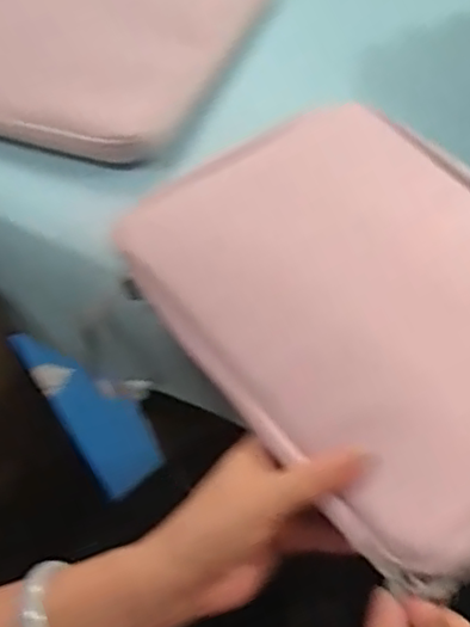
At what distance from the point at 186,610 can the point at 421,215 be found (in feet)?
0.855

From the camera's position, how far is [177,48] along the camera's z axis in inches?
24.00

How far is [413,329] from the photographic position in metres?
0.398

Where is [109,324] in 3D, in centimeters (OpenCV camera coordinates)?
(-8.1, 0.8, 51.0)

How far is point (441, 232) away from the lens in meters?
0.424

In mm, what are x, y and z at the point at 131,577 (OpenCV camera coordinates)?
(-50, 135, 383)

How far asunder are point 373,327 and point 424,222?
0.077 m

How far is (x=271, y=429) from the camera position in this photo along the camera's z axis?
0.393m

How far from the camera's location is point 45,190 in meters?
0.540

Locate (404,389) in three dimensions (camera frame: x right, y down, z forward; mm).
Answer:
(94, 42, 384)

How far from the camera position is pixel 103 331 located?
20.20 inches

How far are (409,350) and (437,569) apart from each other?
0.117m

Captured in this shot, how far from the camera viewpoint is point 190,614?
0.389 meters

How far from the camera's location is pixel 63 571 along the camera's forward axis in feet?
1.307

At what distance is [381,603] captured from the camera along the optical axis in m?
0.361

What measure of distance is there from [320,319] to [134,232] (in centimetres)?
12.7

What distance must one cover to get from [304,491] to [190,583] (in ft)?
0.243
